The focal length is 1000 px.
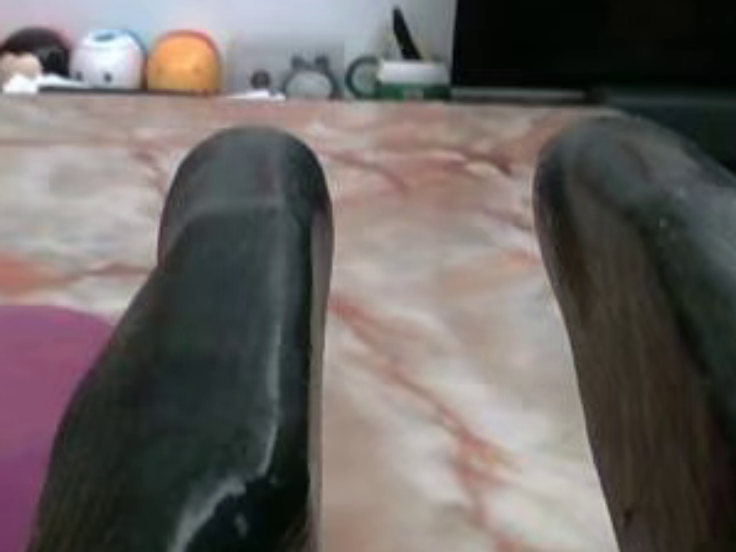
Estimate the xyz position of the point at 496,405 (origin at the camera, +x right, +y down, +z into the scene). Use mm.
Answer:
(51, 52, 414)

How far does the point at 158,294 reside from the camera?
2.79 inches

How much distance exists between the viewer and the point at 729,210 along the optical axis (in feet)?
0.248

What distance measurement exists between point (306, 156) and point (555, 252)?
0.028 meters

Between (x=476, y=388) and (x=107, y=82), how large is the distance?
1.033m

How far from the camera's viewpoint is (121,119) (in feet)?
2.519

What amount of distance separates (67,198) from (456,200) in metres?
0.245

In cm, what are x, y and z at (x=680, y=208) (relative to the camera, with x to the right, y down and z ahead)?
(2.3, -0.5, 7.6)

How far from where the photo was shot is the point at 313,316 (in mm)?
73

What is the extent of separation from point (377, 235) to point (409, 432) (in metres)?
0.201

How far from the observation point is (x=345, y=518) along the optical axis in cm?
34.3

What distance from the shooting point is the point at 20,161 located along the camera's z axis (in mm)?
663

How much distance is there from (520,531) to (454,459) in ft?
0.137

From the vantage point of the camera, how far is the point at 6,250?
0.523 m

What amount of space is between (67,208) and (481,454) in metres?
0.319

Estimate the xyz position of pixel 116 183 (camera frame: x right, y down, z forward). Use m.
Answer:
(-0.164, -0.060, 0.630)

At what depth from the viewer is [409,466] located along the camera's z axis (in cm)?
37.3

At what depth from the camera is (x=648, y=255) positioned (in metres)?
0.074
